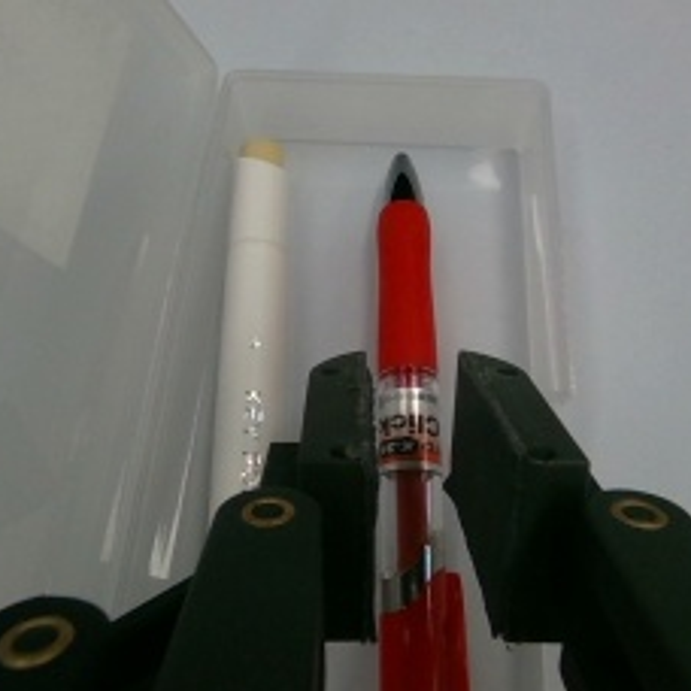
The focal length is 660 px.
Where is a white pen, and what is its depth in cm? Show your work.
Position in the image: (250, 374)
Edges: (221, 327), (282, 331)
Apparent size = √((282 − 221)² + (331 − 327)²) = 61 px
Real size ≈ 1.2 cm
Distance from the camera = focal length × real size / apparent size = 660 × 1.2 / 61 = 13.0 cm
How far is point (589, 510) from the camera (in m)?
0.07
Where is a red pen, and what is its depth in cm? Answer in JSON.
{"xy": [422, 619], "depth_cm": 8.7}
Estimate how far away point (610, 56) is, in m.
0.17
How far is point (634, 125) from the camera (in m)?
0.16
